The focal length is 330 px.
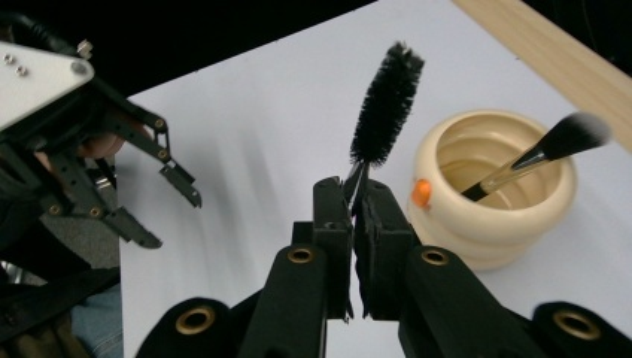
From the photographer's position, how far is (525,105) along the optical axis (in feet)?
1.150

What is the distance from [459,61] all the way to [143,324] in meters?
0.449

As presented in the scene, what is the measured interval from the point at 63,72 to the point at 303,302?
0.728 feet

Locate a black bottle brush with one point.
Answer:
[386,105]

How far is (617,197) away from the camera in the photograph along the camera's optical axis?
11.29 inches

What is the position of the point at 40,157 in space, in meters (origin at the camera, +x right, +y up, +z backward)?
(-0.186, 0.015, -0.218)

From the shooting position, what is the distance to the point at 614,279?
254 mm

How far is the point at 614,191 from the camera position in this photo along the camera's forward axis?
29.0 cm

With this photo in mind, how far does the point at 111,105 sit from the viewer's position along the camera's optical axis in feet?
0.758

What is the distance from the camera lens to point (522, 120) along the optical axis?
0.748 feet

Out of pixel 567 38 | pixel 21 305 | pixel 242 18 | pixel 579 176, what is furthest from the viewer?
pixel 242 18

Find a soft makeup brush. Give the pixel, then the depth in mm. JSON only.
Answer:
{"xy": [552, 152], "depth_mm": 202}

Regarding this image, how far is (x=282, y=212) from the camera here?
335 millimetres

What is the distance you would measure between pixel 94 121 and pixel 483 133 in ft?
0.945

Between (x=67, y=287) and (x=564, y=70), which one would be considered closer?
(x=564, y=70)

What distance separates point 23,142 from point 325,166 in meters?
0.248

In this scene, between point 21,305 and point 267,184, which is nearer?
point 267,184

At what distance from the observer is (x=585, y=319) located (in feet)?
0.183

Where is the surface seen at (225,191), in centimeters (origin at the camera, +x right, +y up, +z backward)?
(-9.9, -1.4, -35.9)
